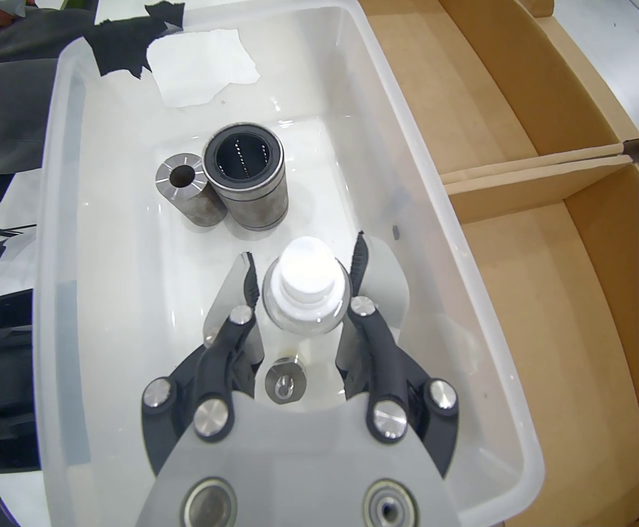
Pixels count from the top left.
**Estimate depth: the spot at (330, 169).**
That's 0.226m.

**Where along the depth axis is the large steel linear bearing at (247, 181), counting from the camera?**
About 0.145m.

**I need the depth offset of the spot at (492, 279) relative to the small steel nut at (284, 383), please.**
The gap is 0.063m.

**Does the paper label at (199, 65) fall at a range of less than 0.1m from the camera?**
no

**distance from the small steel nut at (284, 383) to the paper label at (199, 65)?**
About 0.228m.

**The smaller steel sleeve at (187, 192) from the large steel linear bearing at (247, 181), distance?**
That's roughly 0.050m.

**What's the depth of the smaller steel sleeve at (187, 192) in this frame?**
Maybe 0.163m.

